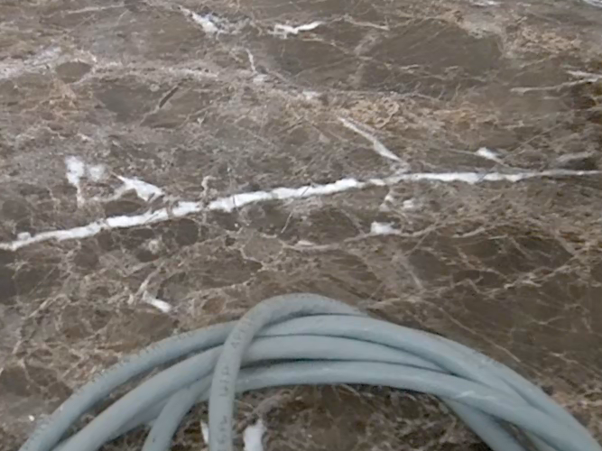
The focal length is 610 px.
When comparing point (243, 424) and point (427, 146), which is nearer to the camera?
point (243, 424)

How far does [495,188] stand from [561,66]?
0.358ft

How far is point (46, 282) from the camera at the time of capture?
0.659 ft

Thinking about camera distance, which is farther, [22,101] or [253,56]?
[253,56]

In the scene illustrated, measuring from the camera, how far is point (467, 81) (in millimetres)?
333

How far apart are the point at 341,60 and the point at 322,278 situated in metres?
0.136

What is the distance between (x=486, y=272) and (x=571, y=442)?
8.1 centimetres

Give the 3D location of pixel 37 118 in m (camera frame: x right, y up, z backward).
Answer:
(-0.117, 0.045, -0.257)

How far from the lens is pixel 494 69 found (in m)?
0.344

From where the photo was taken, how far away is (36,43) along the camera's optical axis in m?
0.293

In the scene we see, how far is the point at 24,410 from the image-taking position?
16.8 cm

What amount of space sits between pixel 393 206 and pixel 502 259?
0.145ft

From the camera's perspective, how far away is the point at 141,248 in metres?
0.220

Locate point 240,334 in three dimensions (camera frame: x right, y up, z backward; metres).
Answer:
(-0.017, -0.028, -0.166)

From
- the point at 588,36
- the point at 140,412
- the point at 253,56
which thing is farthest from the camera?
the point at 588,36

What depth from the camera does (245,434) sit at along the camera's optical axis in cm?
18.0

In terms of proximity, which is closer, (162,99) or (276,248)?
(276,248)

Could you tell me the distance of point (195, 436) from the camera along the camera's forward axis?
17.5 centimetres

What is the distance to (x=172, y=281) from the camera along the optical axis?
0.213 metres

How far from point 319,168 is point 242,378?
0.114 meters

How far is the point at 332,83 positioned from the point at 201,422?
0.603 ft

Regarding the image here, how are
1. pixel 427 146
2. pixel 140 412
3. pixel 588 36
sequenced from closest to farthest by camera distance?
pixel 140 412 < pixel 427 146 < pixel 588 36

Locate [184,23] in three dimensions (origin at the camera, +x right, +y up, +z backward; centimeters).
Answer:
(-6.3, 9.8, -32.7)
